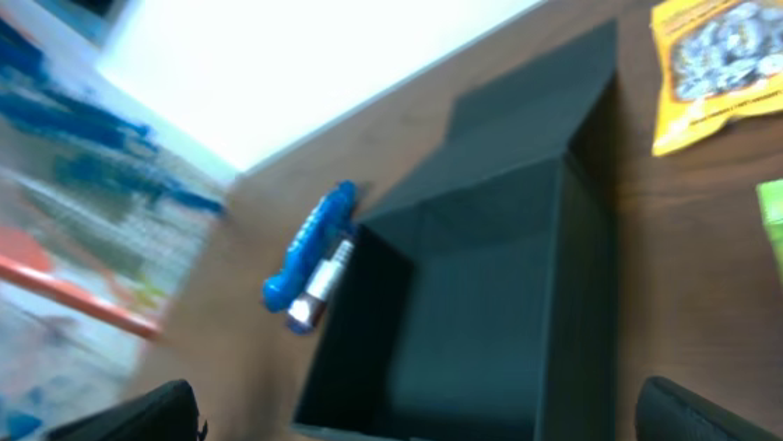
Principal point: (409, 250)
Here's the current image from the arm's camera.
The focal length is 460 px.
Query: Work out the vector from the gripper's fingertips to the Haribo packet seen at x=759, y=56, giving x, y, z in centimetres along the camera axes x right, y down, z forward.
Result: (21.5, -15.3, 18.1)
